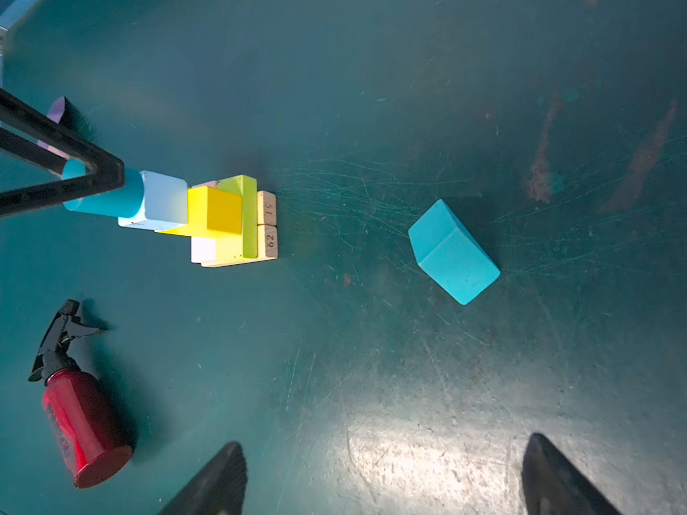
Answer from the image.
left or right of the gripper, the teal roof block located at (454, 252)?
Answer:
Should be right.
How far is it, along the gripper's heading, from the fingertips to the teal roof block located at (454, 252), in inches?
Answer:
Roughly 4.3 inches.
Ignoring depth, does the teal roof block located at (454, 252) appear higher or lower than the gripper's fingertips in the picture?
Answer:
In the picture, the teal roof block located at (454, 252) appears higher than the gripper's fingertips.
